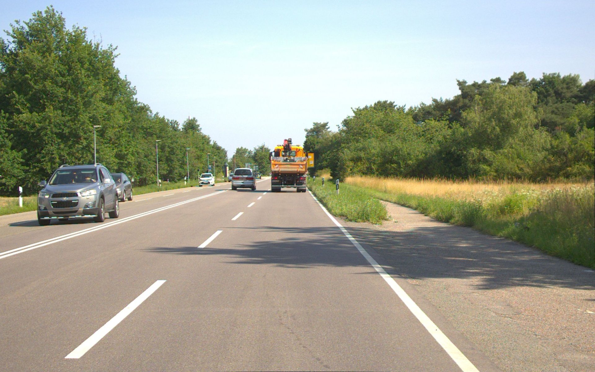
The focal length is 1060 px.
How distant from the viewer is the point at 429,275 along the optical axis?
1592 centimetres

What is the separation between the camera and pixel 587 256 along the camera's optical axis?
18.0 metres

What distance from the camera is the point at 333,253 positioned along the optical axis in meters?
19.4

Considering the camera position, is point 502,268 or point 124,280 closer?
point 124,280

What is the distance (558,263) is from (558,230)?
4.24 meters

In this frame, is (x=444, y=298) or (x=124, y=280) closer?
(x=444, y=298)

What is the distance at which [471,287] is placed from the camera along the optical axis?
1446cm

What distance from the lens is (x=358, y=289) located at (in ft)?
44.8

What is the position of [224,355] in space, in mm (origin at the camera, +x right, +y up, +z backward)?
(-588, -1427, -8800)

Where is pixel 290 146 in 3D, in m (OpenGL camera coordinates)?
(-0.36, 2.64, -78.92)

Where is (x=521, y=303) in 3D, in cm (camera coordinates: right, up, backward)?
(271, -144, -1277)

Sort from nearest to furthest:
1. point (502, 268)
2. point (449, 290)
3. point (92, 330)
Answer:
point (92, 330), point (449, 290), point (502, 268)

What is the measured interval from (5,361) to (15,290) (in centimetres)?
484

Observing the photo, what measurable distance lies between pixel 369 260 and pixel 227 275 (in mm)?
3436

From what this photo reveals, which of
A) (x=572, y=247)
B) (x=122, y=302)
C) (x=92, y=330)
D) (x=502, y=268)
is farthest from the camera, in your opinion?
(x=572, y=247)

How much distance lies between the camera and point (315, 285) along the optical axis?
14174 millimetres

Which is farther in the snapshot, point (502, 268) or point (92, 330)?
point (502, 268)

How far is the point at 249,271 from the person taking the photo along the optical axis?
15.9 metres

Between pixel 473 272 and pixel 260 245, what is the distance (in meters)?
5.80

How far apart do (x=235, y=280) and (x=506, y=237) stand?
1114 cm

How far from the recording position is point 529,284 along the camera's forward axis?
49.2ft

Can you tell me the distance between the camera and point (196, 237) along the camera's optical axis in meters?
23.8

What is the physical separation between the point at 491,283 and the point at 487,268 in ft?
6.84
